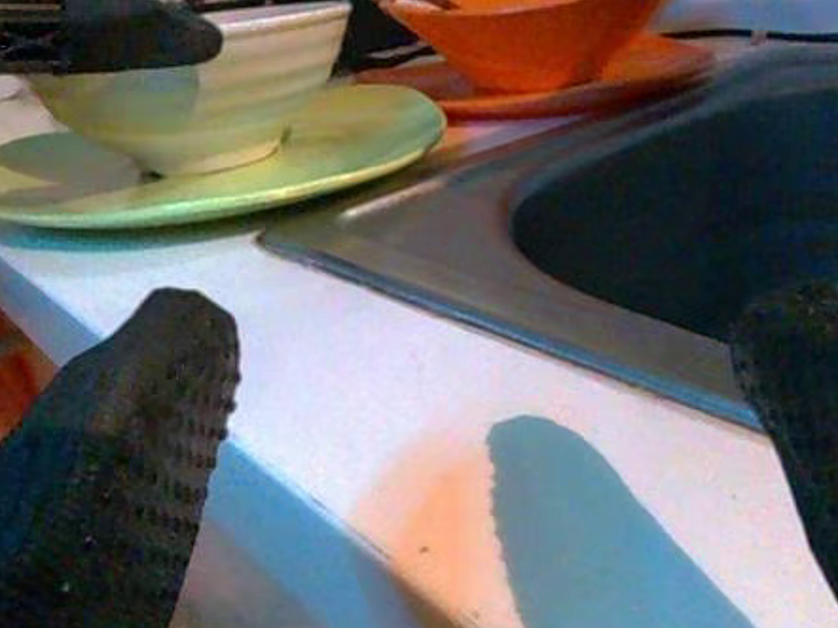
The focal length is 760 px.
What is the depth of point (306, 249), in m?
0.253
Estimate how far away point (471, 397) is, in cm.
16.6
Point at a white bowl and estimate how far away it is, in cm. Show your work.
Pixel: (209, 116)
Edges: (88, 138), (338, 50)
Apparent size = √((338 - 88)² + (138 - 50)²) = 265 px
Physical size ≈ 10.7 cm
Distance from the camera = focal length · physical size / apparent size = 760 · 10.7 / 265 = 30.7 cm
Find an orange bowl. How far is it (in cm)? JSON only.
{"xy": [516, 36], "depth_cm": 41.9}
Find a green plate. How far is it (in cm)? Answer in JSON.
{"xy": [353, 135], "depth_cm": 36.4}
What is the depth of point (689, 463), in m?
0.137
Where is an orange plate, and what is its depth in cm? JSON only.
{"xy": [656, 65], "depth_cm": 44.6}
